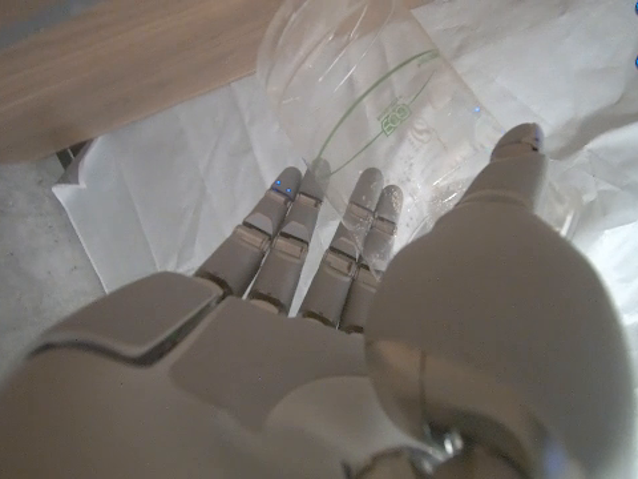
Point (487, 80) appears at a camera distance of 43.7 cm.
The depth at point (93, 224) is 58.8 cm.
Given point (605, 41) and point (122, 233), the farther one from the lens is point (122, 233).
Straight-line distance, point (487, 80) to point (122, 233): 67.5 cm.
Depth-wise, of point (166, 49) and point (608, 245), the nearer is point (166, 49).
The vector from point (605, 41) to point (93, 224) has a length of 88.1 cm.
Measured from the camera, point (238, 159) is 53.0 cm away.
